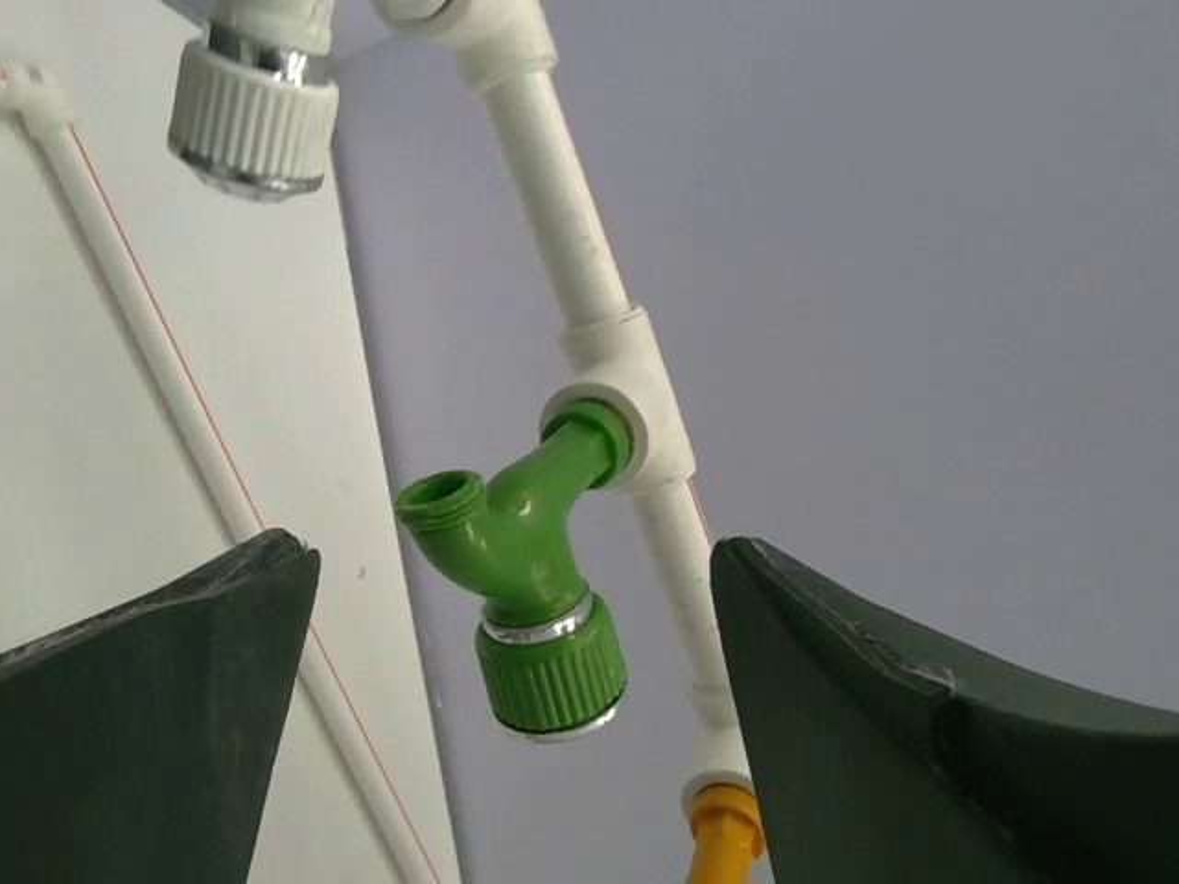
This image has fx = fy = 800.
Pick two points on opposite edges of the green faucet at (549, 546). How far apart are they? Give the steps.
Physical size ≈ 6.6 cm
Endpoints: (510, 466), (621, 694)
Apparent size = sqrt((621 - 510)^2 + (694 - 466)^2) = 254 px
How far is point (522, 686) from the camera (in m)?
0.199
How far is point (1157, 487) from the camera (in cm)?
55.9
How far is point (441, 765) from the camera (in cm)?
78.3
